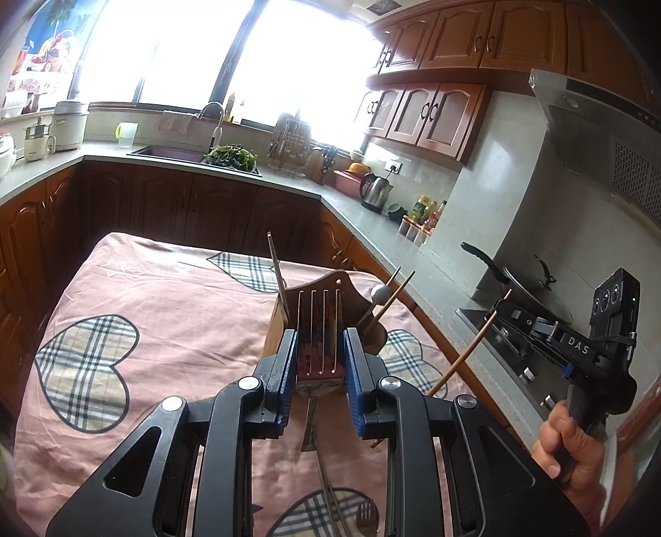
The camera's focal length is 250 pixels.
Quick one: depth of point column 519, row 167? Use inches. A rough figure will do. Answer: approx. 27 inches
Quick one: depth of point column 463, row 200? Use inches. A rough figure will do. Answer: approx. 37 inches
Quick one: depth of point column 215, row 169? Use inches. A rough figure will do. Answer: approx. 47 inches
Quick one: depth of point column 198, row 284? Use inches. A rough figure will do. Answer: approx. 19 inches
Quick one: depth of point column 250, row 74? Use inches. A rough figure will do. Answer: approx. 59 inches
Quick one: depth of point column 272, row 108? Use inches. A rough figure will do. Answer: approx. 67 inches
